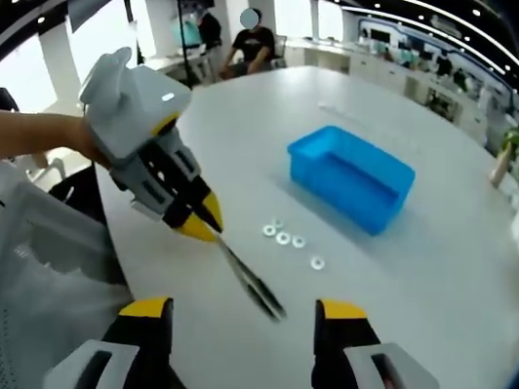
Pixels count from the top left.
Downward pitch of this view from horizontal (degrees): 46
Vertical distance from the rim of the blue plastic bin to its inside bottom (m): 0.05
